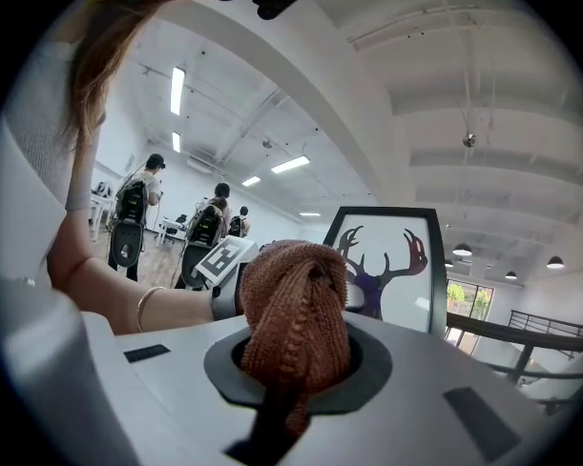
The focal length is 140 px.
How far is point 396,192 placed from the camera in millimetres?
2212

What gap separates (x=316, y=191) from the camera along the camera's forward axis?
5844 mm

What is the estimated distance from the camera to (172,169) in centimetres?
488.0

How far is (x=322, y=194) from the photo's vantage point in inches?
235.54

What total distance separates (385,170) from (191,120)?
17.239 feet

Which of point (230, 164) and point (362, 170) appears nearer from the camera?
point (362, 170)

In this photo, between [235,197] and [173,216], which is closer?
[173,216]

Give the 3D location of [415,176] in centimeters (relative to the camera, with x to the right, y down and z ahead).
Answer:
(318.4, -148.5, 285.5)

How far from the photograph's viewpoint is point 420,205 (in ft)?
11.920

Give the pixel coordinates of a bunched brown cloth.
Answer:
(294, 314)

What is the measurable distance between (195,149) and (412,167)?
7.334 m

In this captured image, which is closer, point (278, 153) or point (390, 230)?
point (390, 230)

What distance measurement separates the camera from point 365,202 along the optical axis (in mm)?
5324

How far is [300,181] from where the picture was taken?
5484 millimetres

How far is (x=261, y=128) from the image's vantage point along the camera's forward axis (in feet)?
10.771

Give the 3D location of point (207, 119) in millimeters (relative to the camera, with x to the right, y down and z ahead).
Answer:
(-2403, -3193, 3169)

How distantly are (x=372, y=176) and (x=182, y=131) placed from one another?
602.3 centimetres

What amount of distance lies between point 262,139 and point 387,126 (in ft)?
10.677
